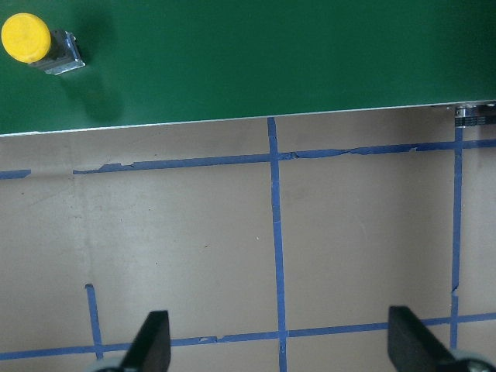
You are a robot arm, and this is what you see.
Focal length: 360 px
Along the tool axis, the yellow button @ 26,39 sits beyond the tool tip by 6 inches.
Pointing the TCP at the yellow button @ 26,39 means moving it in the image up.
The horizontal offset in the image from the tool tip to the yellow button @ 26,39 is 8 inches left.
